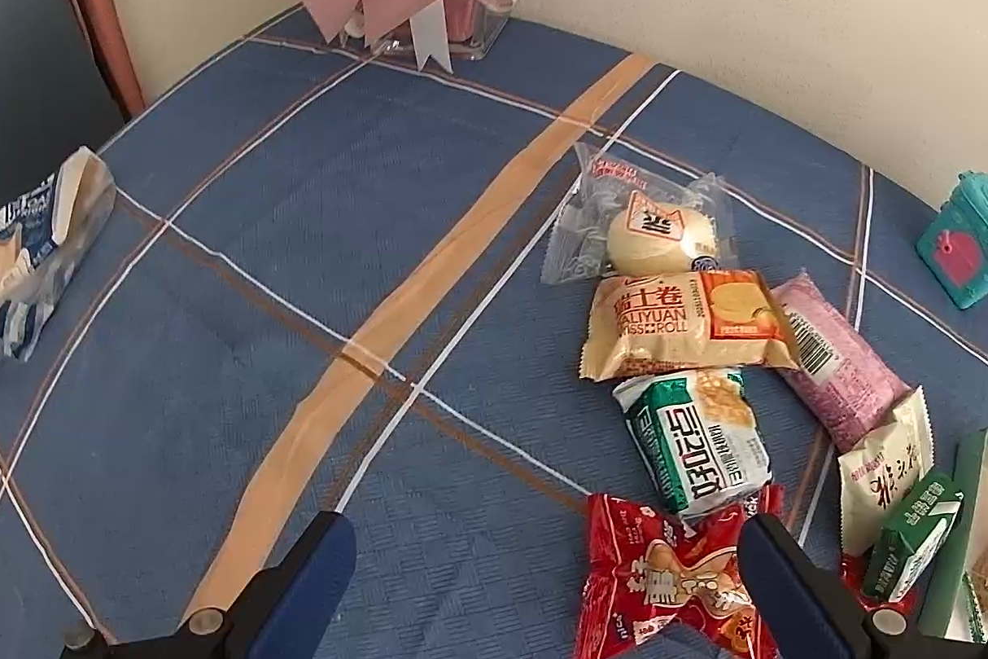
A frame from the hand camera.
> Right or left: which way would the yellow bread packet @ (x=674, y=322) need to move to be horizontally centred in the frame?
left
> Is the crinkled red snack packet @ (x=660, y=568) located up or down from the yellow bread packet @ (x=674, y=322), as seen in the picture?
down
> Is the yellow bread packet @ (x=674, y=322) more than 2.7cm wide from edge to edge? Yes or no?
yes
